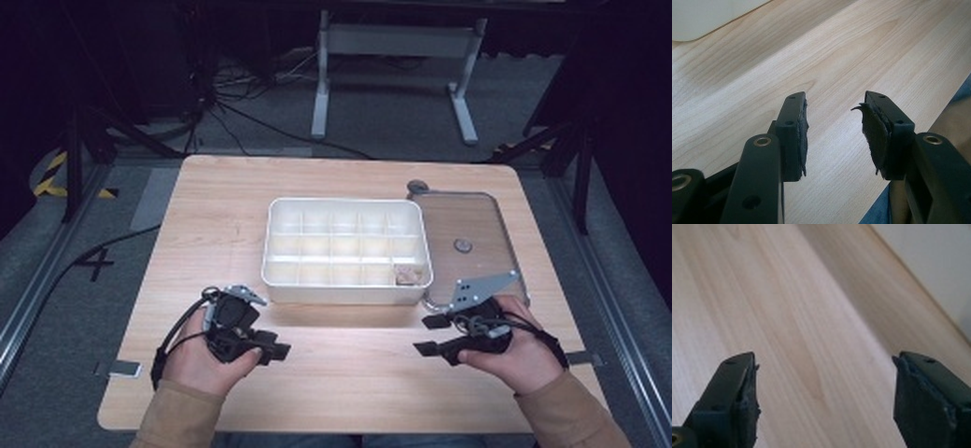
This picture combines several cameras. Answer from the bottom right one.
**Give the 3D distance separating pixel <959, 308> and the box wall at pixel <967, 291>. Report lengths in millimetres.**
18 millimetres

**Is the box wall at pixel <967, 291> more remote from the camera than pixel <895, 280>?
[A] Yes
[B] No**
[B] No

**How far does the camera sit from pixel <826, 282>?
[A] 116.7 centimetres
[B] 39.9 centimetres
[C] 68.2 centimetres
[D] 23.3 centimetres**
[D] 23.3 centimetres

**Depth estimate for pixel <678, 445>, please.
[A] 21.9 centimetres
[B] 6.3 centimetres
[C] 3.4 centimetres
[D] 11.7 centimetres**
[B] 6.3 centimetres

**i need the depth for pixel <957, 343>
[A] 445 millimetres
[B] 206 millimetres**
[B] 206 millimetres

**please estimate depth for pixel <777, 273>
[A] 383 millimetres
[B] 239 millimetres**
[B] 239 millimetres

